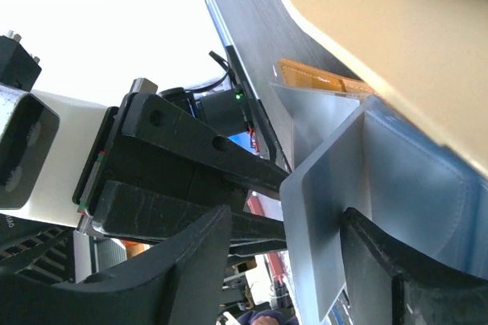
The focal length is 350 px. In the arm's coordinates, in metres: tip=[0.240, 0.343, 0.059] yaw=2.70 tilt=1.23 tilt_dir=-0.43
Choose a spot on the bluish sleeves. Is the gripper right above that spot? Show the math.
Bluish sleeves: at (428, 197)
Going straight down, the gripper lands at: (369, 185)
Error right in the image ≈ 0.031 m
Error up in the image ≈ 0.032 m (measured in the arm's xy plane; from this camera angle, the point appears below the landing spot)
Image right, in the arm's axes = (cos(yaw), sin(yaw)) = (cos(2.70), sin(2.70)) = (-0.904, 0.427)
Image up, in the arm's axes = (-sin(yaw), cos(yaw)) = (-0.427, -0.904)
Move = error right · image right + error up · image up = 0.031 · (-0.904, 0.427) + 0.032 · (-0.427, -0.904) = (-0.042, -0.016) m
Goal = tip + move = (0.240, 0.343) + (-0.042, -0.016) = (0.198, 0.327) m
Distance to move = √((-0.042)² + (-0.016)²) = 0.045 m
Lined up (within 0.02 m)? 0.045 ≥ 0.02, so no
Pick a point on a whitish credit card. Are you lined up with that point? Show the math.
Whitish credit card: at (328, 205)
Going straight down, the gripper lands at: (369, 185)
Error right in the image ≈ 0.017 m (measured in the arm's xy plane; from this camera angle, the point appears left of the landing spot)
Error up in the image ≈ 0.023 m (measured in the arm's xy plane; from this camera angle, the point appears below the landing spot)
Image right, in the arm's axes = (cos(yaw), sin(yaw)) = (cos(2.70), sin(2.70)) = (-0.904, 0.427)
Image up, in the arm's axes = (-sin(yaw), cos(yaw)) = (-0.427, -0.904)
Move = error right · image right + error up · image up = 0.017 · (-0.904, 0.427) + 0.023 · (-0.427, -0.904) = (-0.025, -0.014) m
Goal = tip + move = (0.240, 0.343) + (-0.025, -0.014) = (0.215, 0.329) m
Distance to move = √((-0.025)² + (-0.014)²) = 0.029 m
Lined up (within 0.02 m)? 0.029 ≥ 0.02, so no
